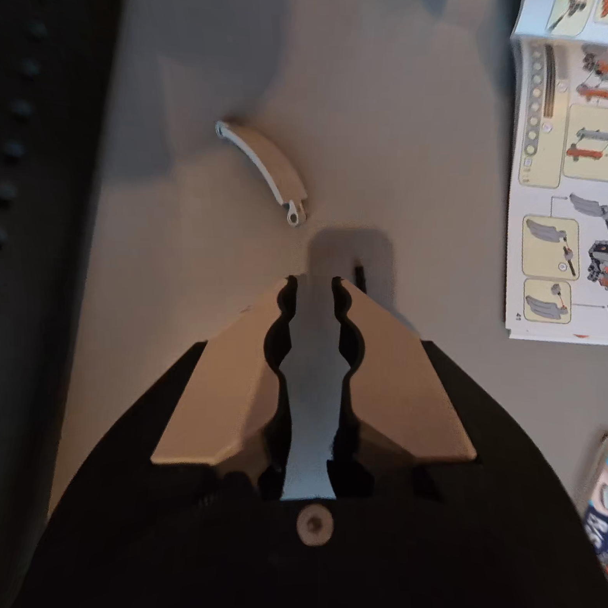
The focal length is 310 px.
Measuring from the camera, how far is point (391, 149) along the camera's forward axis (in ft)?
0.598

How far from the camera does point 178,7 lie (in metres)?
0.192

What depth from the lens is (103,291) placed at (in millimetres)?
173

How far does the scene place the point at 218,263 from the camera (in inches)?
6.90

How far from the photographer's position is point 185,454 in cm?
6.6

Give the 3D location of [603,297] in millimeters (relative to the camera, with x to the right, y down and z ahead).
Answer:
(172, -3, 169)

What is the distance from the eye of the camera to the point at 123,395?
0.548ft

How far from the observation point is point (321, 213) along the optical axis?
0.584 ft

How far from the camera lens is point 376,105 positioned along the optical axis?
18.5 centimetres

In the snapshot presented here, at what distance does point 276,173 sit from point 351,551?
0.532ft

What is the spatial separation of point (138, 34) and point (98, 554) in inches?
9.81

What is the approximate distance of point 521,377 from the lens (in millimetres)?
166

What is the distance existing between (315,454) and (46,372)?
0.139 metres

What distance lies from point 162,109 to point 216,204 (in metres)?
0.064

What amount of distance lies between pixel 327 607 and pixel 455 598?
0.018 meters

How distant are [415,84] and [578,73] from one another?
95 millimetres

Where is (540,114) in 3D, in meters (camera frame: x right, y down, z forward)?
(0.138, -0.109, 0.175)

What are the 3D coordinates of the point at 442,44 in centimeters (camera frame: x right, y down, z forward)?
(8.6, -15.9, 18.9)
